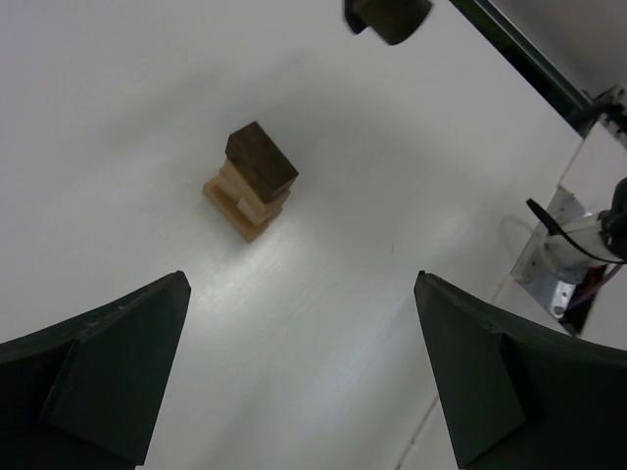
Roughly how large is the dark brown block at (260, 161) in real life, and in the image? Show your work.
True size ≈ 6.2 cm
Opposite edges: (236, 132), (283, 190)
Size in the image = sqrt((283 - 236)^2 + (190 - 132)^2) = 75 px
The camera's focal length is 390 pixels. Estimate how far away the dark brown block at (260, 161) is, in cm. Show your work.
Depth = focal length * true size / size in the image = 390 * 6.2 / 75 = 32.2 cm
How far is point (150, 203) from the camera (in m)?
0.375
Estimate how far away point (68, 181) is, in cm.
35.5
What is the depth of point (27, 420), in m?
0.068
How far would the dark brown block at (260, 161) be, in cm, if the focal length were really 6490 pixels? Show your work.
Depth = focal length * true size / size in the image = 6490 * 6.2 / 75 = 536.5 cm
